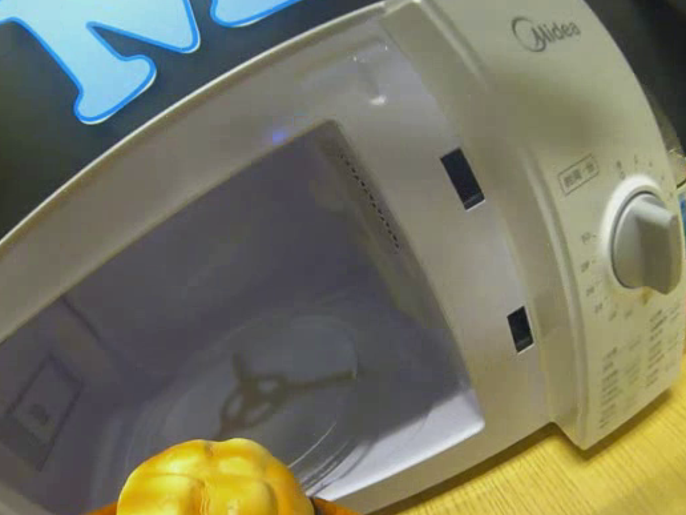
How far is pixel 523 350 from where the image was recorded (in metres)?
0.176

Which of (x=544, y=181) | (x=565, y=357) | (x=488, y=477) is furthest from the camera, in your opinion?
(x=488, y=477)

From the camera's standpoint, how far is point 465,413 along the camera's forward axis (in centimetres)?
20.5

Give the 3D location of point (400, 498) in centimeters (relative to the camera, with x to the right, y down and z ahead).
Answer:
(3.9, 14.2, 19.9)

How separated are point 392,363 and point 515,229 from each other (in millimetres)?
144

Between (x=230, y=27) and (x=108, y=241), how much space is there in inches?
16.73

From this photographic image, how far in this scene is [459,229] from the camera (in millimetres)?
145

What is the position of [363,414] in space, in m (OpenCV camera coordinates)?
(0.015, 0.100, 0.234)

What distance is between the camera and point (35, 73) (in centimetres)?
38.4

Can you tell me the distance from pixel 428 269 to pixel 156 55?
1.420 feet

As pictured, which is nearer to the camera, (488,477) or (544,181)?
(544,181)

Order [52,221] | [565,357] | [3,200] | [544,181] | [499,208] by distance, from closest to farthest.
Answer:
1. [52,221]
2. [544,181]
3. [499,208]
4. [565,357]
5. [3,200]

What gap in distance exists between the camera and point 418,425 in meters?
0.212

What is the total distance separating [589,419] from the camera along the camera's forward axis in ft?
0.572

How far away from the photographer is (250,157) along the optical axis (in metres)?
0.114

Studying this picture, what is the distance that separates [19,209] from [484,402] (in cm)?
53.4

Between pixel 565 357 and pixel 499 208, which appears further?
pixel 565 357

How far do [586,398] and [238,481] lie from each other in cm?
16.0

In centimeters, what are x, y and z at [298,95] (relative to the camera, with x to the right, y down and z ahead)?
(-0.9, -5.1, 11.2)

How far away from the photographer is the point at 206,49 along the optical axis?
1.372ft

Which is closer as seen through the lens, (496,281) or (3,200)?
(496,281)

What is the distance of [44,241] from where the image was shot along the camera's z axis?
10.2 cm

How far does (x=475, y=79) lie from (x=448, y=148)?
0.093 ft
